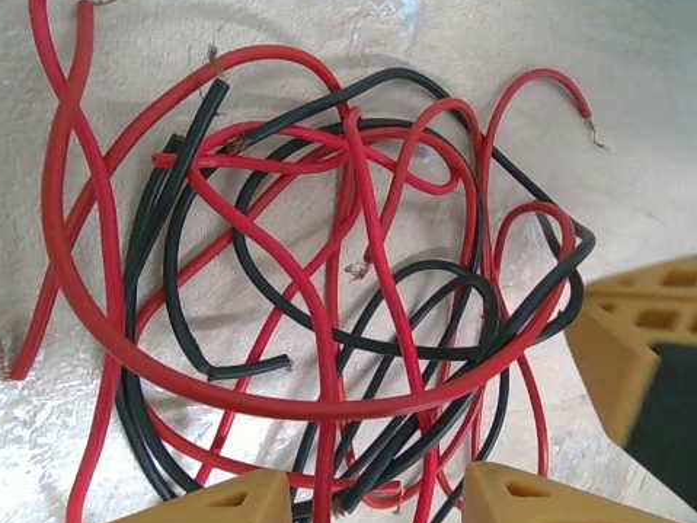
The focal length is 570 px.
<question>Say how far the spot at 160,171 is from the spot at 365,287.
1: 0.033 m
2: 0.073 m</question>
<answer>2</answer>
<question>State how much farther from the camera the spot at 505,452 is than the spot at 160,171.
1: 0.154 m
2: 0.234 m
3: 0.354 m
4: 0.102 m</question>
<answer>4</answer>
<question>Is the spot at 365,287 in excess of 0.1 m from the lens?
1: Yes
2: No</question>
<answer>1</answer>
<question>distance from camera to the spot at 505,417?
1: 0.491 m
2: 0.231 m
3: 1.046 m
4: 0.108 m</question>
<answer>2</answer>
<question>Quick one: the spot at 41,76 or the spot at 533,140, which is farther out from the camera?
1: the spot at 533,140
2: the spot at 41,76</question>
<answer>1</answer>
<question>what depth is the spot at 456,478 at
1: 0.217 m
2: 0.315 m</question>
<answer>1</answer>
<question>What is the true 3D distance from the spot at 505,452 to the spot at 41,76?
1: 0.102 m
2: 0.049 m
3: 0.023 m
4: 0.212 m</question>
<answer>4</answer>
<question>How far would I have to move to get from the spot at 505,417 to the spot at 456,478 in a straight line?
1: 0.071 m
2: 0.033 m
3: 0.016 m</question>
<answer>2</answer>
